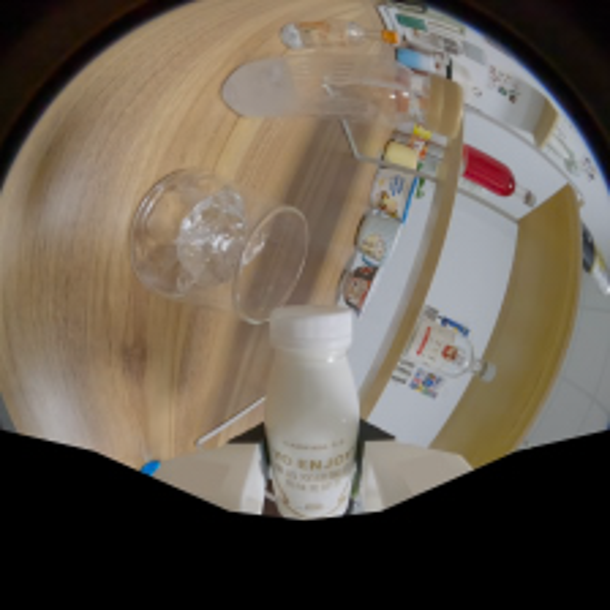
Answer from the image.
From where the picture was taken, pixel (162, 270) is about 101 mm away.
From the viewpoint of this photo, pixel (170, 309) is 157 mm away.
Pixel (300, 445) sits 87 mm from the camera.
